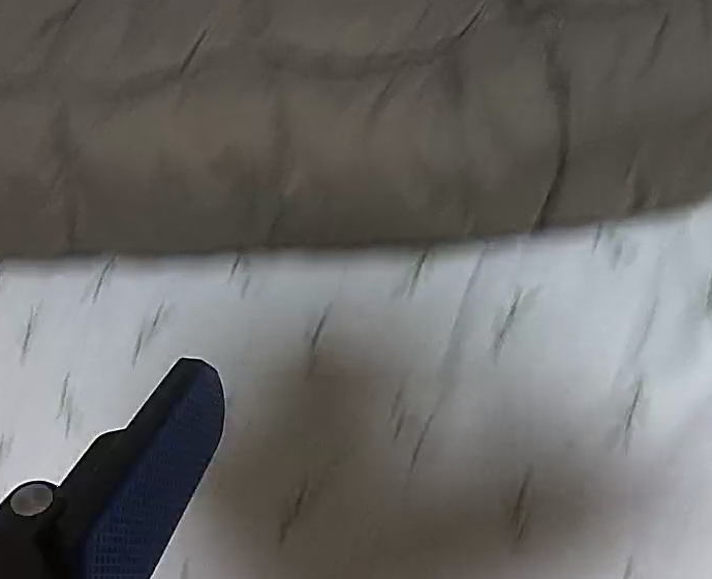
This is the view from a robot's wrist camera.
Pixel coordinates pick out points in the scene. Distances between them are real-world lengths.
- distance from the spot at <564, 448> to the spot at <488, 318>: 2.3 inches
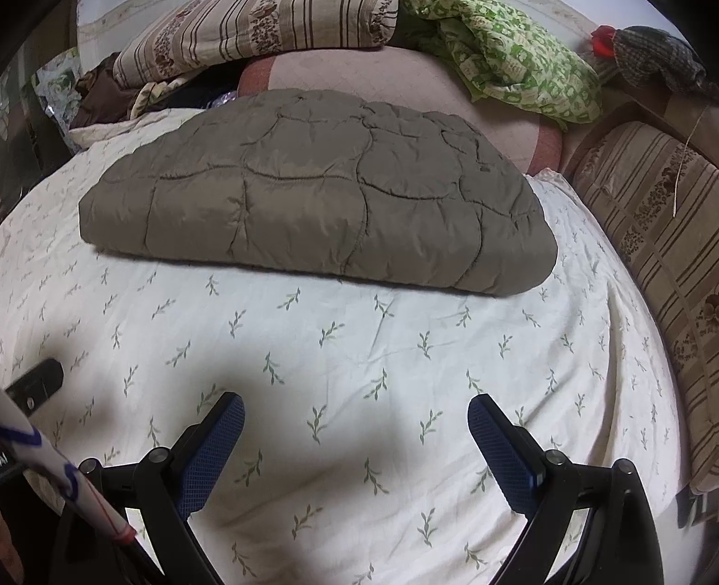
- distance from the spot at <303, 426> to the spot at <596, 264>: 19.0 inches
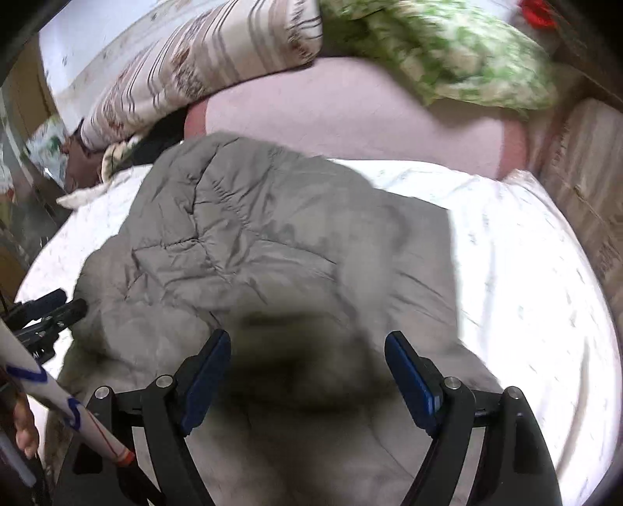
- distance from the spot at <301, 150> to the spot at <238, 76>: 9.2 inches
